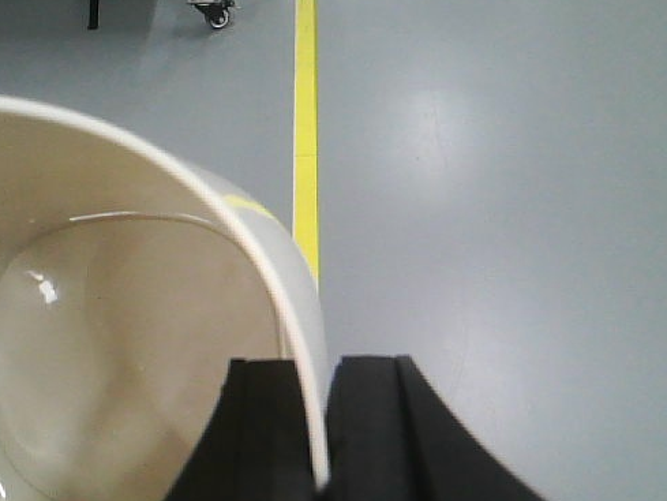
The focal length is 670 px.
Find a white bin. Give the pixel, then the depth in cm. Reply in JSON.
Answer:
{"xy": [63, 366], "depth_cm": 20.6}

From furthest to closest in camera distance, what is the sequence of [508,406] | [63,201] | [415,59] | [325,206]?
[415,59]
[325,206]
[508,406]
[63,201]

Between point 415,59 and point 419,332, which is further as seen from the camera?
point 415,59

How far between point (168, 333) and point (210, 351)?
0.58 inches

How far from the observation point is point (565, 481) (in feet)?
3.54

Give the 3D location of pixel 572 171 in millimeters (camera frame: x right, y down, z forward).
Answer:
(522, -174, 1499)

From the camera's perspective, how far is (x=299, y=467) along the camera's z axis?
0.09m

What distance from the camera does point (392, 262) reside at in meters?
1.35

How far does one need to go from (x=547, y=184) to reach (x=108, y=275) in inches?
54.40

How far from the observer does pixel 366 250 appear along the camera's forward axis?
1.37 metres

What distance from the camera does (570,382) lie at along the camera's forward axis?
1.18m

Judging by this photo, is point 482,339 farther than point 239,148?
No

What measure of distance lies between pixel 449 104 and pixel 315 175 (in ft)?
1.31

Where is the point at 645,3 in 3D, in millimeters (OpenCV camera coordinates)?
(873, -693, 1908)

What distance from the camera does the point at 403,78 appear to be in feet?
5.66

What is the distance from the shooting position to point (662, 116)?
1.60m

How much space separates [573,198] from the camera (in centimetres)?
144.9

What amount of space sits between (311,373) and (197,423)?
106 millimetres
